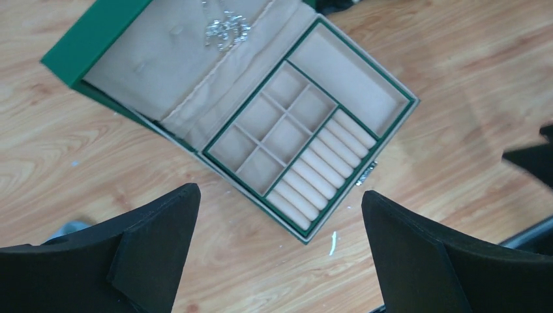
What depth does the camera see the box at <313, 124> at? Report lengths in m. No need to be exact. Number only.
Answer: 0.35
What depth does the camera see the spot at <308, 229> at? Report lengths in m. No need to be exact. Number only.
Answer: 0.33
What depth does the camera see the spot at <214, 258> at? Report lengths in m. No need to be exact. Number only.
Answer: 0.38
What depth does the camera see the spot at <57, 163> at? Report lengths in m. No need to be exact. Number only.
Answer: 0.37
